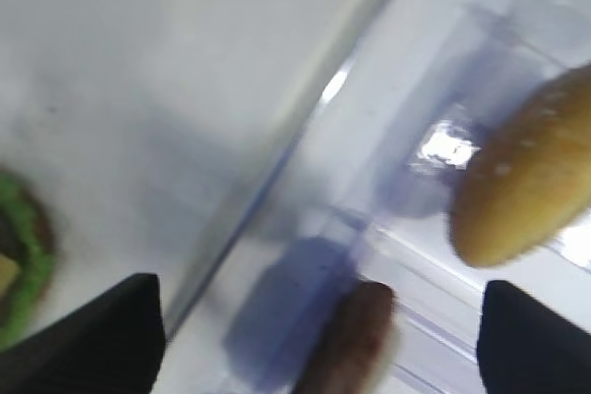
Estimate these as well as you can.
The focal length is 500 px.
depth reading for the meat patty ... 8 inches
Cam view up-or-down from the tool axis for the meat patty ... down
